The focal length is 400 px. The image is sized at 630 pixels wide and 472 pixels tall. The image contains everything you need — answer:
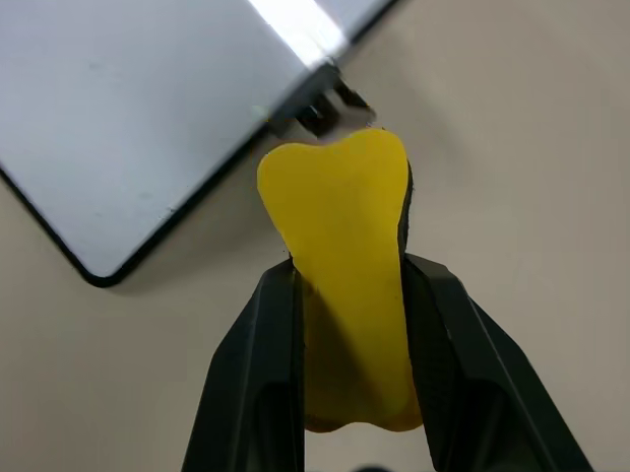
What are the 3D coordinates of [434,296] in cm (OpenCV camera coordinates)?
(2.2, 1.1, 7.3)

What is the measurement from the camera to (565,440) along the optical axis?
0.184 feet

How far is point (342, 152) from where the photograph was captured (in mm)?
95

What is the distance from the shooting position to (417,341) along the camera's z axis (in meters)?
0.080

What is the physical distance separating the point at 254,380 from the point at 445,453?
0.116ft

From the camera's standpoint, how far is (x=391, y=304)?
86 mm

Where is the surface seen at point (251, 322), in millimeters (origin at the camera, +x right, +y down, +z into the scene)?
(-11, 15, 71)

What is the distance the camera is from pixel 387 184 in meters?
0.094

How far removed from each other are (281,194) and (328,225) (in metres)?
0.013

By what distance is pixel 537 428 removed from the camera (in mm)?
56

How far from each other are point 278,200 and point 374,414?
2.05 inches

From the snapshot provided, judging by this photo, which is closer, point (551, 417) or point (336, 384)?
point (551, 417)

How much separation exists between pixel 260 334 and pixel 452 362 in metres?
0.031

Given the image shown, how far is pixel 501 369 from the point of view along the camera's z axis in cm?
6.2

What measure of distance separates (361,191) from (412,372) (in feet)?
0.136

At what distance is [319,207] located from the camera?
0.093 m

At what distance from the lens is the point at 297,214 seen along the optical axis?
0.093 meters

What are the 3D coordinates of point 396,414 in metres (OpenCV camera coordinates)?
(0.017, 0.038, 0.085)

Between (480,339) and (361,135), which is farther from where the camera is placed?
(361,135)

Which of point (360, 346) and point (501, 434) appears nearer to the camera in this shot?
point (501, 434)

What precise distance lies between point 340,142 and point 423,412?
61 millimetres
